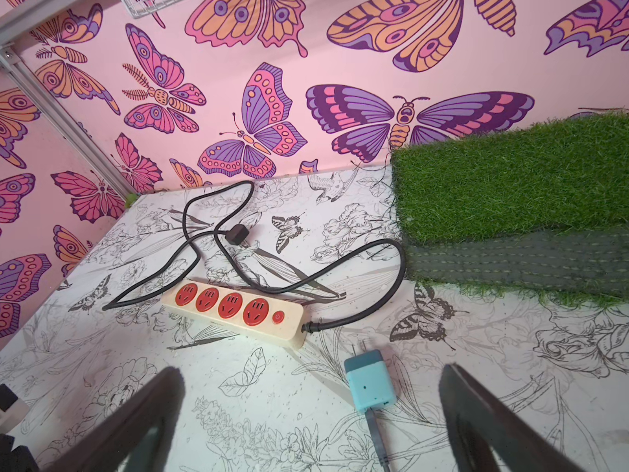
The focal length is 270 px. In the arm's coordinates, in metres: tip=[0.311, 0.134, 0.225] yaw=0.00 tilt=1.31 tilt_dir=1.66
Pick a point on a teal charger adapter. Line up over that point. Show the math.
Teal charger adapter: at (368, 384)
Going straight down, the gripper lands: below the picture
Gap right in the picture ≈ -0.002 m
Gap up in the picture ≈ 0.063 m
Picture right, in the arm's axes = (cos(yaw), sin(yaw)) = (cos(0.00), sin(0.00)) = (1.000, 0.000)
Picture up, in the arm's axes = (-sin(yaw), cos(yaw)) = (0.000, 1.000)
Move = gap right * picture right + gap up * picture up = -0.002 * (1.000, 0.000) + 0.063 * (0.000, 1.000) = (-0.002, 0.063) m
Goal = tip + move = (0.311, 0.134) + (-0.002, 0.063) = (0.309, 0.197) m
Distance to move = sqrt((-0.002)^2 + 0.063^2) = 0.063 m
Lined up before the move (within 0.02 m)? 0.063 >= 0.02, so no
